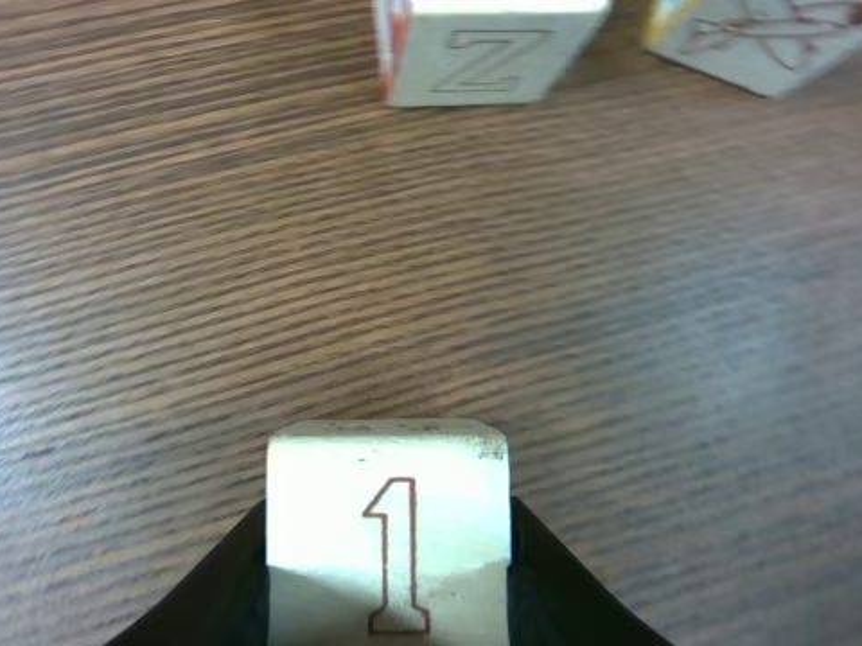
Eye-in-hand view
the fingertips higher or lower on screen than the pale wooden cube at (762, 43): lower
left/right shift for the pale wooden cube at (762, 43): 7.0 centimetres right
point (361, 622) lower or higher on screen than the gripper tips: lower
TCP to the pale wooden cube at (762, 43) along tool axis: 5.0 centimetres
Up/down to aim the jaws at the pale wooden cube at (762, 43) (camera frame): up
